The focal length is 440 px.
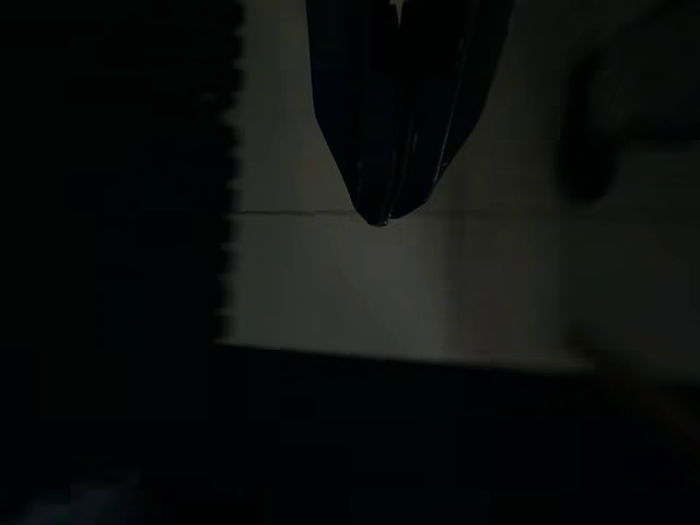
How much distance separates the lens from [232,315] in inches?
32.73

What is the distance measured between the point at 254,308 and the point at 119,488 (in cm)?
44.5

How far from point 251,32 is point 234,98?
0.130m

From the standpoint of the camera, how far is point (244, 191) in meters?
0.817

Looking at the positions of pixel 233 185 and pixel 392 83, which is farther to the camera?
pixel 233 185

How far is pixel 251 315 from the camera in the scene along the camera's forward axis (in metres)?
0.821

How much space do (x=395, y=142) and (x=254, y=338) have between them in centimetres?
78.6

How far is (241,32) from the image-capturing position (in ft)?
2.672

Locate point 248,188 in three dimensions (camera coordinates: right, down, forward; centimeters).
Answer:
(-20.4, -15.3, 81.5)

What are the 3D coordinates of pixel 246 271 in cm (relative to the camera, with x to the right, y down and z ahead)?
(-20.9, 0.6, 82.0)

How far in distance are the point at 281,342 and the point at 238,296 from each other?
12.3 centimetres

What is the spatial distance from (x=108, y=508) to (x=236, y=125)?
2.548 feet

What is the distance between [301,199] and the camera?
78.5cm

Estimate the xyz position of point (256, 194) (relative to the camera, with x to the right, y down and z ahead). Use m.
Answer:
(-0.188, -0.141, 0.810)

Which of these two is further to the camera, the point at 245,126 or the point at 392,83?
the point at 245,126

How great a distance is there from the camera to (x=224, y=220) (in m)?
0.814

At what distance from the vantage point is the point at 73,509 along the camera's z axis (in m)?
0.773

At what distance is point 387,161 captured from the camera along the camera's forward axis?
7.9 cm

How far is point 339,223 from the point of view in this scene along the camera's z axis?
764 millimetres

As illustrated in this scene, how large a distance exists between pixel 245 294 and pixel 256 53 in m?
0.461
